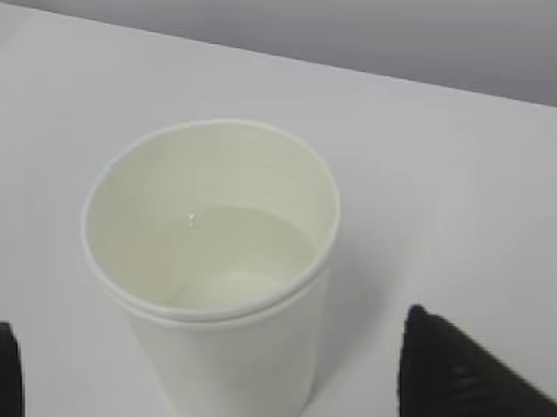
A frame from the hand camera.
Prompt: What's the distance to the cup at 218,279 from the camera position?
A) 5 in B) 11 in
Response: B) 11 in

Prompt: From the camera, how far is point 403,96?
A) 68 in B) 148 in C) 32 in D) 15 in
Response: D) 15 in

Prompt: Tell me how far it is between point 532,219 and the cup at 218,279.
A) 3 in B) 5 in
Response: B) 5 in

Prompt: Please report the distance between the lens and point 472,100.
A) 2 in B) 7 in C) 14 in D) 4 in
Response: C) 14 in

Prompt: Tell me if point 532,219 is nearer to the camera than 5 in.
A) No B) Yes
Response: A) No

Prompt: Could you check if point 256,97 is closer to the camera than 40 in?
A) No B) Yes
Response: B) Yes

